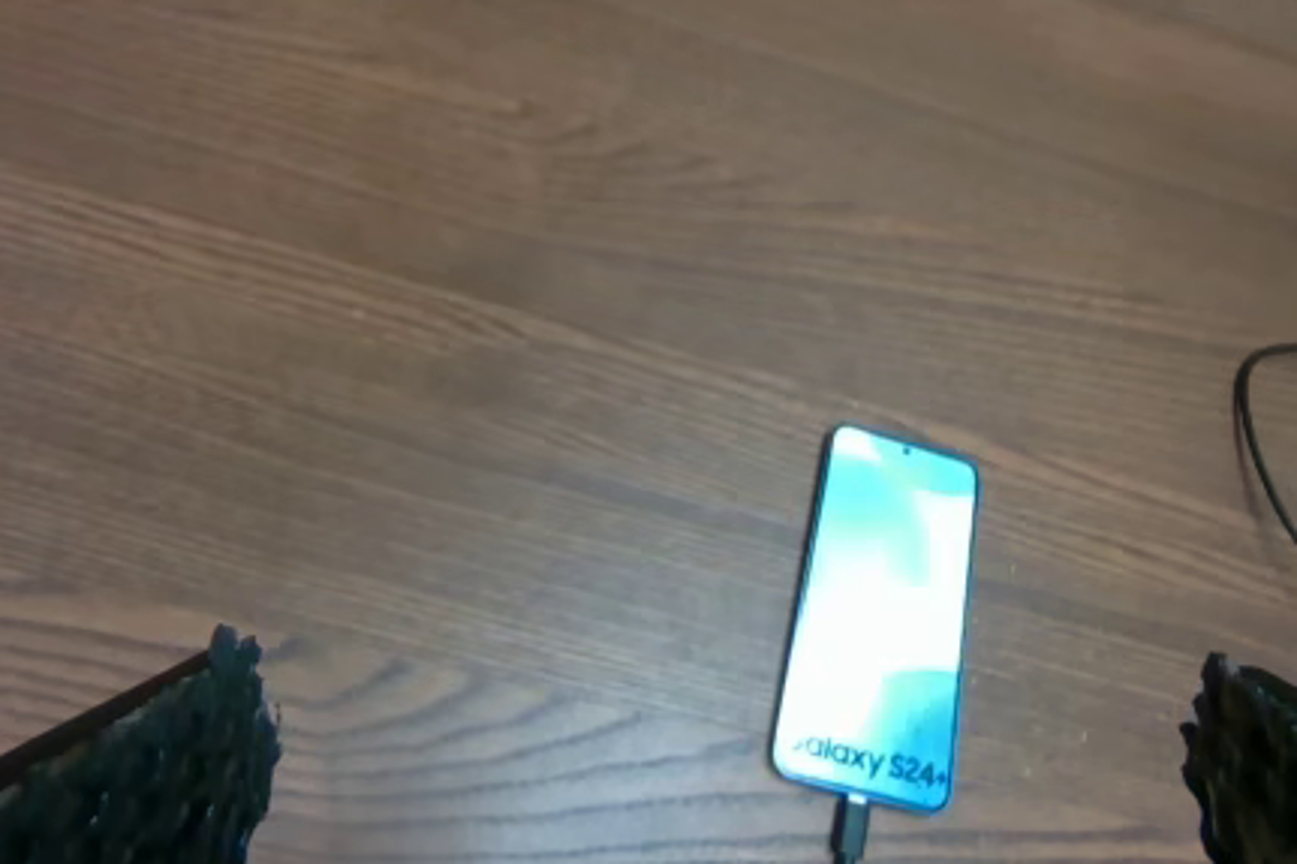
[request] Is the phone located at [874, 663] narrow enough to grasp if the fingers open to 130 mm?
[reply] Yes
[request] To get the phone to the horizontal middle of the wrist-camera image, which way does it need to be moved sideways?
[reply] Left
